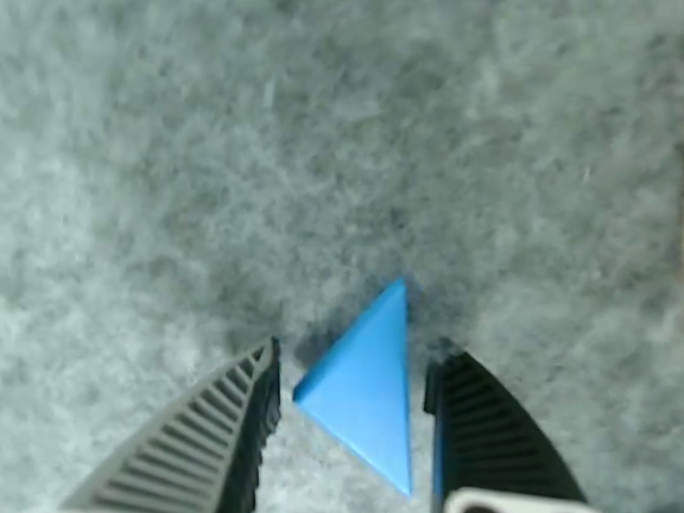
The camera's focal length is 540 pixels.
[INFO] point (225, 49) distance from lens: 0.093 meters
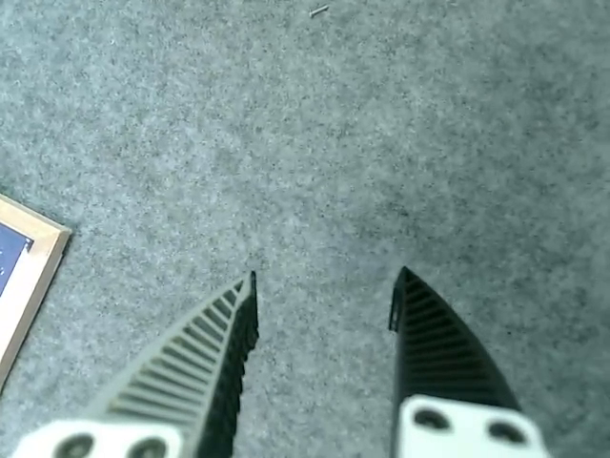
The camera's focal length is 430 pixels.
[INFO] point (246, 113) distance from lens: 0.186 meters
